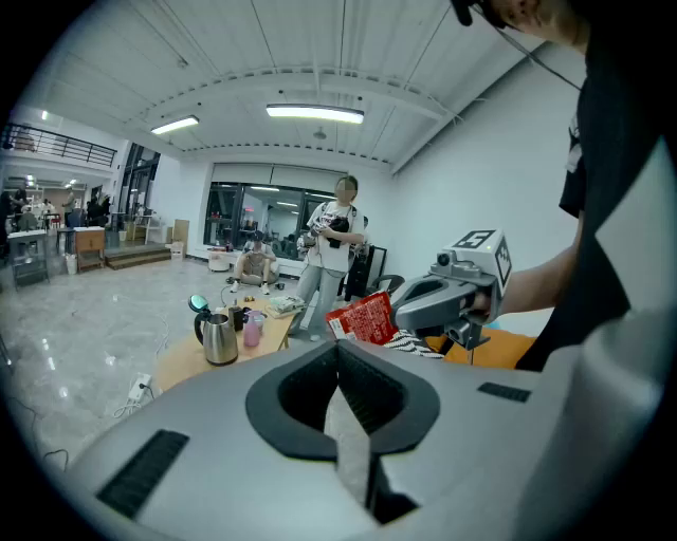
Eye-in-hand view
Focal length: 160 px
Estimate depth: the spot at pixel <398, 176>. 3.07m
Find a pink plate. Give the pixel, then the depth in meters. Not in frame
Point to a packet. <365, 319>
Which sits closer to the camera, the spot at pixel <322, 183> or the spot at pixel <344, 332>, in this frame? The spot at pixel <344, 332>
